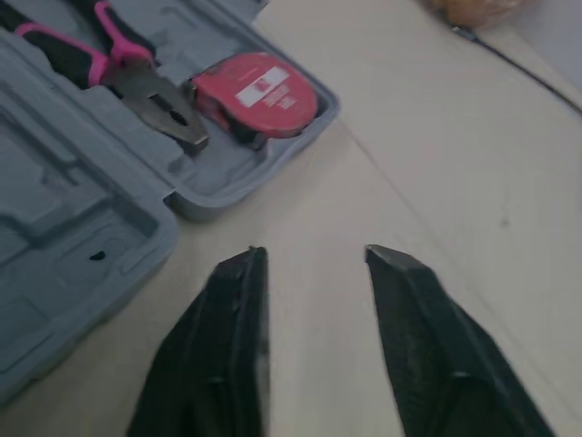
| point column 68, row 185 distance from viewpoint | 0.130m |
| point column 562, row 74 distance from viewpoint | 0.484m |
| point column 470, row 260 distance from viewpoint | 0.217m |
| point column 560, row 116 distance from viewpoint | 0.400m |
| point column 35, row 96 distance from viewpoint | 0.142m |
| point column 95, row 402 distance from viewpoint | 0.110m |
